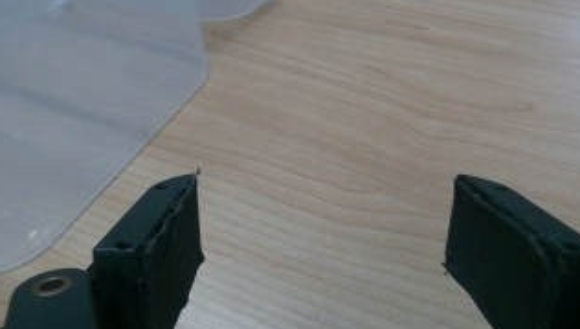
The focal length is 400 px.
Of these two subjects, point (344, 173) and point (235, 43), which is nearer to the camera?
point (344, 173)

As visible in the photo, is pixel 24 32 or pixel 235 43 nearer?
pixel 24 32

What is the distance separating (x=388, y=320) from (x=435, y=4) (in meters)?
0.247

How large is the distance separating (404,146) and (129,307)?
17.1 cm

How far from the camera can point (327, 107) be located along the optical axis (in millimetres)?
232

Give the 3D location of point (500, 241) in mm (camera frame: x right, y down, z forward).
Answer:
(42, 16, 80)

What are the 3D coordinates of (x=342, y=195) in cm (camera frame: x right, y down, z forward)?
(2.5, 1.5, 19.1)

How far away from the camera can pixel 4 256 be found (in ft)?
0.552

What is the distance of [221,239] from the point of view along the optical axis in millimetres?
178

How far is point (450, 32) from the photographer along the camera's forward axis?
0.279 metres

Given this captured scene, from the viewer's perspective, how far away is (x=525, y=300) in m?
0.072

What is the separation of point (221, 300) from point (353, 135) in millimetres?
110

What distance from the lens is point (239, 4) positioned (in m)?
0.276

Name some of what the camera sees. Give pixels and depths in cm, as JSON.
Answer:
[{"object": "box wall", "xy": [39, 111], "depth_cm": 15.8}]

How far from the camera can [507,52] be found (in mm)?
260

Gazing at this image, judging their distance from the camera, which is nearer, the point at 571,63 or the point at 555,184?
the point at 555,184

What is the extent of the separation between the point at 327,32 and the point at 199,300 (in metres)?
0.204

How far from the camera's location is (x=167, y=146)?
21.8 centimetres
